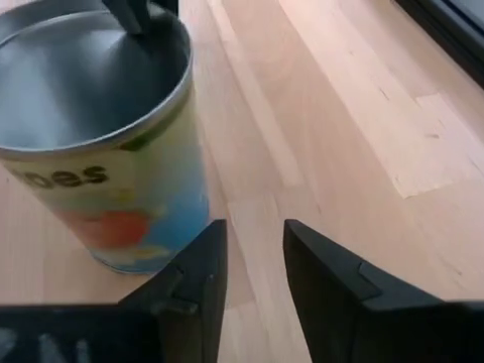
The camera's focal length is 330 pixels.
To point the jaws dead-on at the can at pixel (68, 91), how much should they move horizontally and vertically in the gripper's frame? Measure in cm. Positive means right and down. -5.9, -4.7
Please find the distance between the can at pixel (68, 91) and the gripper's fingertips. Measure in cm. 7.6
